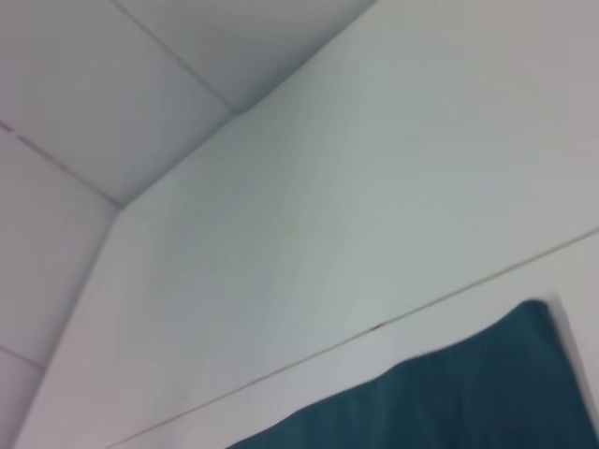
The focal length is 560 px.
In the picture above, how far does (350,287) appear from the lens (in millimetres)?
511

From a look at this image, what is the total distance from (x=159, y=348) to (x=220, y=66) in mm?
503

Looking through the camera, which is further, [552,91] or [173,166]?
[173,166]

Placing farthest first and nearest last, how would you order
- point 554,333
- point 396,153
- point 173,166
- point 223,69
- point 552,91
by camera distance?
1. point 173,166
2. point 223,69
3. point 396,153
4. point 552,91
5. point 554,333

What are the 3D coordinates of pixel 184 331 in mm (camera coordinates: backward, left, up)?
(-698, 148, -129)

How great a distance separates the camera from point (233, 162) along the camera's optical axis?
3.063ft

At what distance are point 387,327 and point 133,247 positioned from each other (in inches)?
28.31

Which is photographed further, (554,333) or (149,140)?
(149,140)

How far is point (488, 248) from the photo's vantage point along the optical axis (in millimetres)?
419

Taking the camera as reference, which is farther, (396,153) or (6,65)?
(6,65)

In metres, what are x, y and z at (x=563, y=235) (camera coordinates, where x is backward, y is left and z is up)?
(-0.377, -0.170, -0.006)

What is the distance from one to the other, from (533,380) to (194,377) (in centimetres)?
38.8

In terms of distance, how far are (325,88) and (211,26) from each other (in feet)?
0.774

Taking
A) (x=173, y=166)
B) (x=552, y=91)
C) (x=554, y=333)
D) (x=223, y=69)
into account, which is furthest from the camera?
(x=173, y=166)

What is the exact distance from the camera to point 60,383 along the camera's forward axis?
0.900m

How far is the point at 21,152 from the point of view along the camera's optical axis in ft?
3.745

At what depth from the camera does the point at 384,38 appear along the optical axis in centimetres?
77.6

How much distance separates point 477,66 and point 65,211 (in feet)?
2.994

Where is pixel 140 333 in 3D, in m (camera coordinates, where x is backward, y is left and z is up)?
(-0.792, 0.229, -0.149)

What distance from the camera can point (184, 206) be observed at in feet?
3.217

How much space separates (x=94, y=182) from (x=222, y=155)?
1.260ft

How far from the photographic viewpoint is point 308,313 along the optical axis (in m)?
0.533

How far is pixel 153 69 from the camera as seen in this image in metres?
0.995
